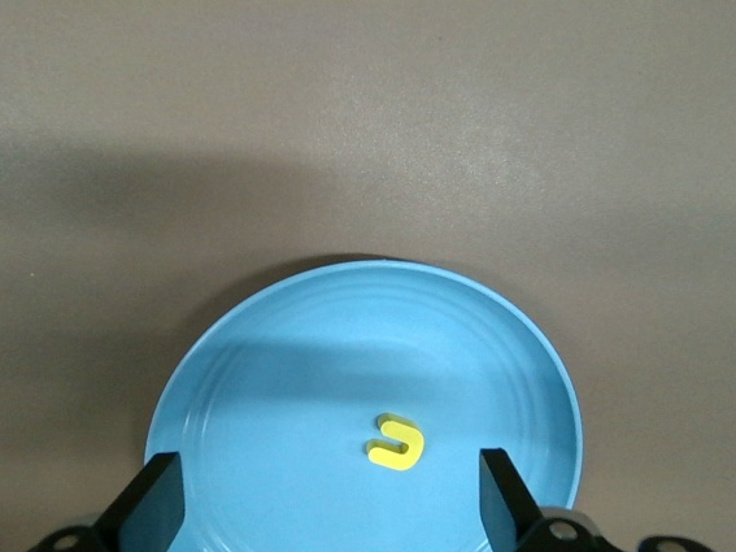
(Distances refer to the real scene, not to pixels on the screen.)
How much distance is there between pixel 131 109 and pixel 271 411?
146 millimetres

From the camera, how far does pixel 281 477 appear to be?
0.793 feet

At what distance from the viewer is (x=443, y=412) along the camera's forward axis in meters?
0.24

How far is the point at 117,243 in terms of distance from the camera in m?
0.22

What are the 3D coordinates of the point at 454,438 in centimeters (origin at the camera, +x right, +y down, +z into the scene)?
(4.3, 8.0, 24.8)

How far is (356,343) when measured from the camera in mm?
233

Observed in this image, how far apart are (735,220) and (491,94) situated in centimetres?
13.9

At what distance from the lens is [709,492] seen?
0.899 ft

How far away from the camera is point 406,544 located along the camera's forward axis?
0.26 metres

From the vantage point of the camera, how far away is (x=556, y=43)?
0.22 meters

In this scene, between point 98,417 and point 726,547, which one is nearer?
point 98,417

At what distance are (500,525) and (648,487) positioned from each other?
0.19 metres

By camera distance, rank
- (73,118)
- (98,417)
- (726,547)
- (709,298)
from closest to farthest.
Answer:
(73,118)
(98,417)
(709,298)
(726,547)

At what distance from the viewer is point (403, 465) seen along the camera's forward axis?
238 millimetres

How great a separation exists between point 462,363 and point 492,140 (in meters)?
0.10

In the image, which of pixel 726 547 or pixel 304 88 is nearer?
pixel 304 88

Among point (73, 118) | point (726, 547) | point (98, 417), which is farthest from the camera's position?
point (726, 547)

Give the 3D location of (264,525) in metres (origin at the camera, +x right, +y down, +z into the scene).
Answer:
(-0.051, 0.122, 0.244)

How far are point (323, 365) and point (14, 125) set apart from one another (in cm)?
16.5

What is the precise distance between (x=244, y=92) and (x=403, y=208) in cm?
8.4

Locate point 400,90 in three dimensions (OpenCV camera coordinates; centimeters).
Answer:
(1.4, -8.1, 21.8)

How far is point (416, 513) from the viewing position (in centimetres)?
25.4

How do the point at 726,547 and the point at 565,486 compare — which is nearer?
the point at 565,486
